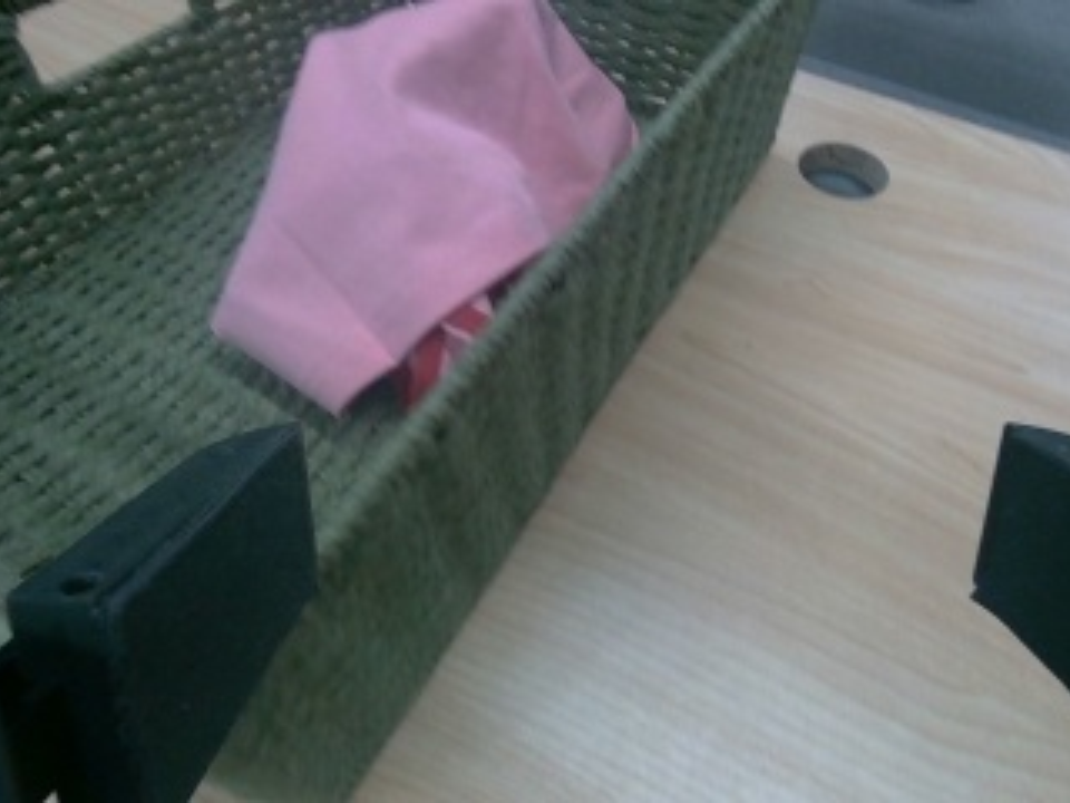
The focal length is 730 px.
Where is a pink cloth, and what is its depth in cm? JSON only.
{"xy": [456, 142], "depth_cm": 26.9}
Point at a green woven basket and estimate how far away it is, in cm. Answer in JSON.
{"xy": [68, 192], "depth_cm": 32.1}
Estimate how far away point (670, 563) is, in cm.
26.3
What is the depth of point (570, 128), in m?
0.298
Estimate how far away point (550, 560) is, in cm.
26.3
